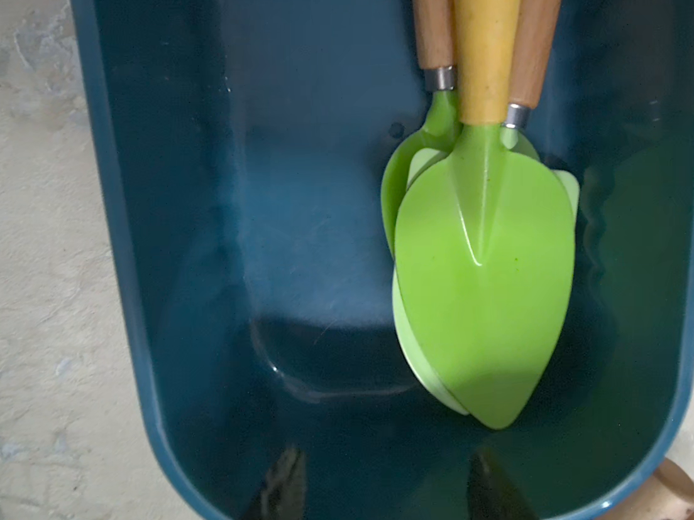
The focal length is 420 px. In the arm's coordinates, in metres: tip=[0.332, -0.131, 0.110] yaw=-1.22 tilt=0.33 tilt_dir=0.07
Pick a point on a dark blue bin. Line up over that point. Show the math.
Dark blue bin: at (135, 189)
Where the gripper would land: (377, 326)
Error right in the picture: about -0.067 m
Error up in the picture: about 0.059 m
Picture right, in the arm's axes = (cos(yaw), sin(yaw)) = (cos(-1.22), sin(-1.22)) = (0.344, -0.939)
Picture up, in the arm's axes = (-sin(yaw), cos(yaw)) = (0.939, 0.344)
Move = error right * picture right + error up * picture up = -0.067 * (0.344, -0.939) + 0.059 * (0.939, 0.344) = (0.032, 0.083) m
Target = tip + move = (0.332, -0.131) + (0.032, 0.083) = (0.364, -0.048) m
Length of the move = sqrt(0.032^2 + 0.083^2) = 0.089 m
Already lined up (within 0.02 m)? 0.089 >= 0.02, so no
